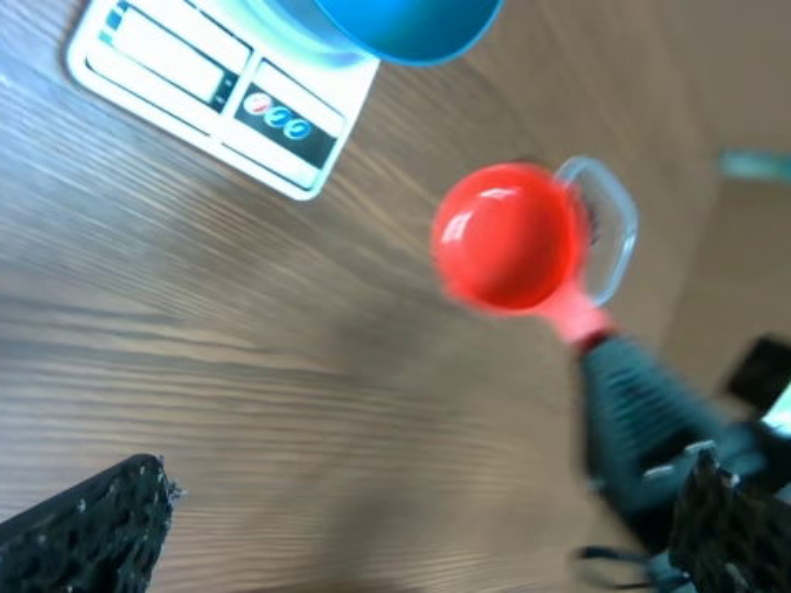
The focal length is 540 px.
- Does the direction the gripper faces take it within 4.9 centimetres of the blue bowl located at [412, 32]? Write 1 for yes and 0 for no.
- 0
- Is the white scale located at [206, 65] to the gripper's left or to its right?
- left
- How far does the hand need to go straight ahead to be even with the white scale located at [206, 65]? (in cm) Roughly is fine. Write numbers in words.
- twenty-four centimetres
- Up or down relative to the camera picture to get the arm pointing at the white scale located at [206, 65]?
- up
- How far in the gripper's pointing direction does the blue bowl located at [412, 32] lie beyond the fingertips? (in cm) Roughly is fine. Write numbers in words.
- twenty-nine centimetres
